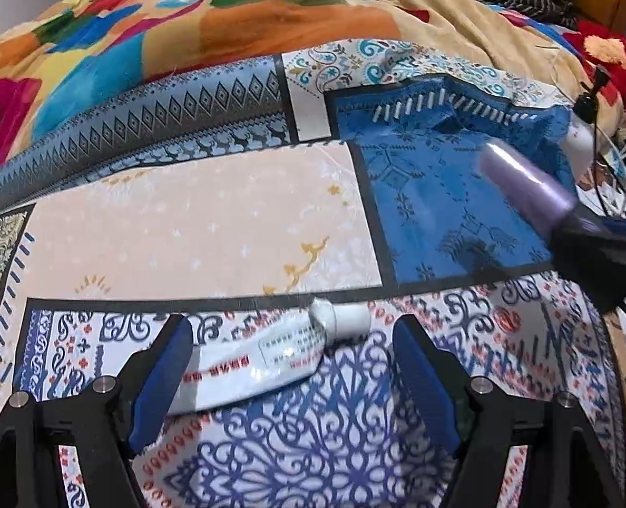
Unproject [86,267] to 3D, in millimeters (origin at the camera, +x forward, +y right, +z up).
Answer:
(136, -115, -8)

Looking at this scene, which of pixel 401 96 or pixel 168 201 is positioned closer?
pixel 168 201

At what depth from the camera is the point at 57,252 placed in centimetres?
14.0

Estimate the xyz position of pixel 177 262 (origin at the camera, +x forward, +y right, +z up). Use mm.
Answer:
(141, -62, -5)

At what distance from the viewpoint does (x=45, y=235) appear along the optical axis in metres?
0.145

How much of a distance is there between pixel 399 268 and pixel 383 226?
0.024m

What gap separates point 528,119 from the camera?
0.234 meters

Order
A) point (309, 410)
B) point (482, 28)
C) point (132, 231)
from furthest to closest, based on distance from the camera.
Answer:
1. point (482, 28)
2. point (132, 231)
3. point (309, 410)

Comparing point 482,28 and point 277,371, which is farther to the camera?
point 482,28

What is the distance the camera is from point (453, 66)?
0.762 feet

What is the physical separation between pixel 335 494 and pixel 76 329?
0.132 metres

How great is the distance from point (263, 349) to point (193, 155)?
0.617 ft

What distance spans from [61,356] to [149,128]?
0.639 ft

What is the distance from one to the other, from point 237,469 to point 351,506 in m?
0.044

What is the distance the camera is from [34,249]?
139 mm

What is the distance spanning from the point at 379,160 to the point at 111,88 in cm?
22.7

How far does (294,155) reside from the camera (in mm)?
178

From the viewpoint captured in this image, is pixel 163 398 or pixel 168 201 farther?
pixel 168 201

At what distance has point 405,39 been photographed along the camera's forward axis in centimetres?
23.1

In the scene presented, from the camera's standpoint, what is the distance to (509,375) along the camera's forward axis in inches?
4.57

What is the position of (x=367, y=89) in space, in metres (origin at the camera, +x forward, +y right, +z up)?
(0.228, 0.044, 0.128)

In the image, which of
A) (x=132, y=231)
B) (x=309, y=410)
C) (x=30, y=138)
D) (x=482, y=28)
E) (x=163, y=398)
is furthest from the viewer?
(x=482, y=28)

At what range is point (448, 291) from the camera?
13.8 cm
